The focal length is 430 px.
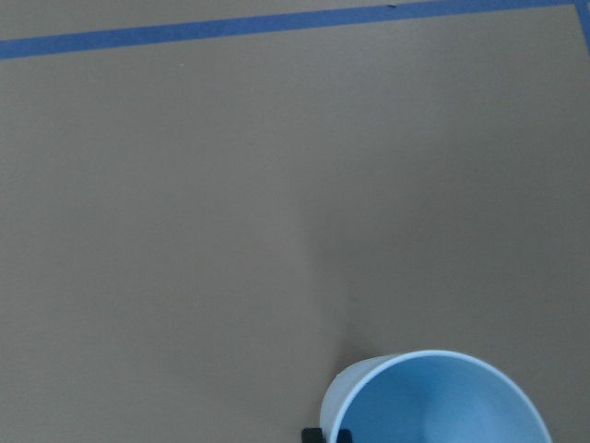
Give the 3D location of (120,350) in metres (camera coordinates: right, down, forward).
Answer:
(-0.086, 0.062, 0.209)

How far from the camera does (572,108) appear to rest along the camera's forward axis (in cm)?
27.3

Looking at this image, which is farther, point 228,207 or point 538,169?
point 538,169

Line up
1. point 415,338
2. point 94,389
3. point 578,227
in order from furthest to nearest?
point 578,227 → point 415,338 → point 94,389

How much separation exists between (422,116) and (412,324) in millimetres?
121

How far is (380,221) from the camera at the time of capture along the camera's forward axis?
0.791 feet

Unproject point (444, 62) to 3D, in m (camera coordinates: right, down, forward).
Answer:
(0.091, -0.098, 0.261)

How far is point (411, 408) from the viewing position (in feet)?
0.731

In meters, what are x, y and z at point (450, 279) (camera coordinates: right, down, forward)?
(0.089, 0.032, 0.244)

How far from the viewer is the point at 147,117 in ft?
0.739

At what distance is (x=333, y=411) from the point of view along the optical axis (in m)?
0.187

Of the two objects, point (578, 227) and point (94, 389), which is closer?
point (94, 389)

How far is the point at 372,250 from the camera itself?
238 mm

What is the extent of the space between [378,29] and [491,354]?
0.201 metres

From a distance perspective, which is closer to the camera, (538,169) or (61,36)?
(61,36)

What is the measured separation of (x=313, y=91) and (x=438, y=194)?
0.306 feet

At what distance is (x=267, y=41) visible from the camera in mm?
243

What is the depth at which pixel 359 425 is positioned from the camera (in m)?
0.222

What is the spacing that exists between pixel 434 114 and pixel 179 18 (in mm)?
156

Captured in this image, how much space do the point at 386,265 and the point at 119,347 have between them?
145mm

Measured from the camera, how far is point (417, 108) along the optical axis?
9.99 inches

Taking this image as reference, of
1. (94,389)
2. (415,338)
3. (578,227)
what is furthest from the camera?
(578,227)

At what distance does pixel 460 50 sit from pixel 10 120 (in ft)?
0.839
